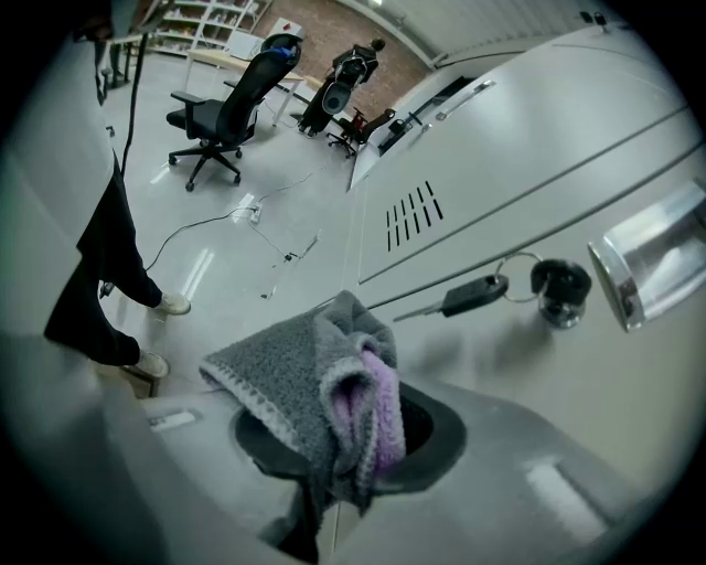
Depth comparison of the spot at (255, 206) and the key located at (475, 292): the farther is the spot at (255, 206).
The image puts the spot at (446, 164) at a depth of 0.132 m.
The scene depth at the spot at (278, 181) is 1.420 m.
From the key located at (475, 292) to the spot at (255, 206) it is 1.513 m.
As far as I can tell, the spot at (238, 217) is 1.051 m from the camera.
